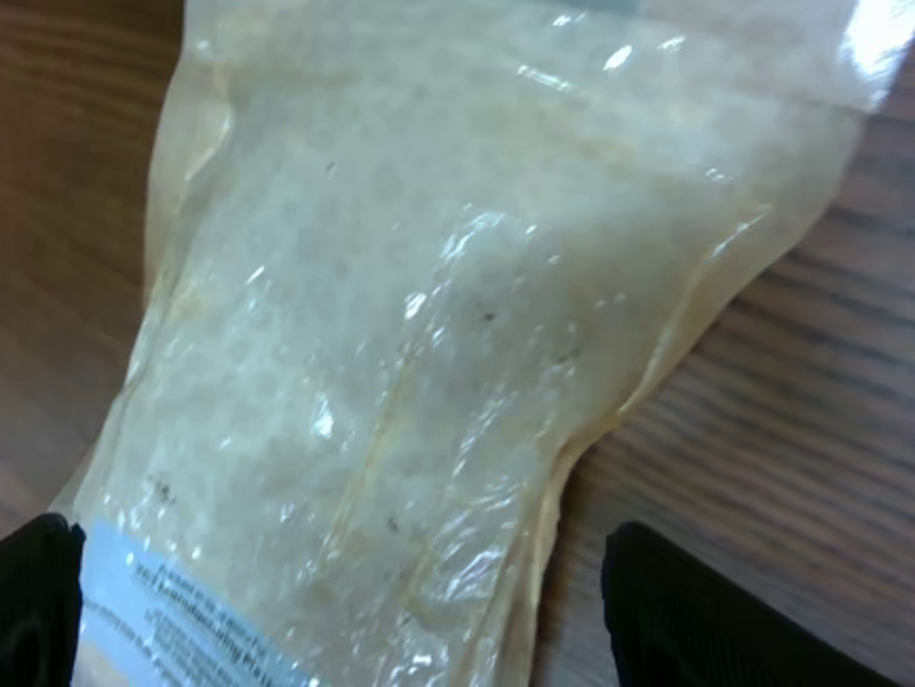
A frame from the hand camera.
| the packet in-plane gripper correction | 2.7 cm to the right and 4.2 cm up. |
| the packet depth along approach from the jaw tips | 6.1 cm. |
